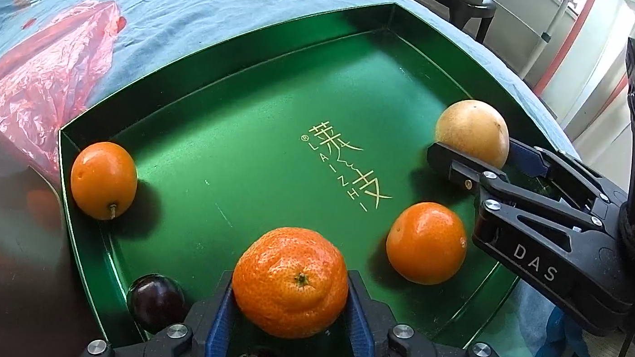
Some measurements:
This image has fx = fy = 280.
From where the camera sits, is the bumpy orange mandarin farther or closer than the green tray at pixel (241, 92)?
A) farther
B) closer
B
In the picture, is the green tray at pixel (241, 92) further left or further right than the pale yellow-brown round fruit at pixel (471, 131)?
A) left
B) right
A
So in this shot, is the pale yellow-brown round fruit at pixel (471, 131) right or left of the small orange at pixel (104, 179)?
A) right
B) left
A
The green tray at pixel (241, 92) is where the small orange at pixel (104, 179) needs to go. Does it have to move closer to the camera or farther from the camera?
A) farther
B) closer
A
If the bumpy orange mandarin at pixel (291, 280) had to go to where the pale yellow-brown round fruit at pixel (471, 131) is, what would the move be in the camera's left/right, up/down and forward/back directions?
A) 10.0 centimetres left, 6.6 centimetres down, 3.7 centimetres forward
B) 10.0 centimetres right, 6.6 centimetres up, 3.7 centimetres forward
C) 10.0 centimetres right, 6.6 centimetres down, 3.7 centimetres forward
D) 10.0 centimetres left, 6.6 centimetres up, 3.7 centimetres forward
B
Is the bumpy orange mandarin located up or down from the small orange at pixel (104, 179), as seen in the picture?
A) down
B) up
A
